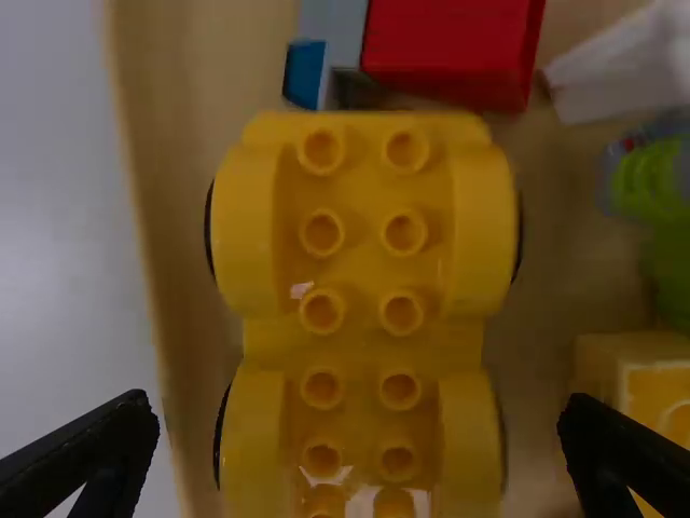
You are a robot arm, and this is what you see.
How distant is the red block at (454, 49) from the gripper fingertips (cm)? 7.7
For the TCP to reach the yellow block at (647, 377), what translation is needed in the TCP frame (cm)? 6.2 right, 1.2 up, 0.1 back
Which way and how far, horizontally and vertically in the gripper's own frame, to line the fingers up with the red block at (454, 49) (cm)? 1.7 right, 7.4 up
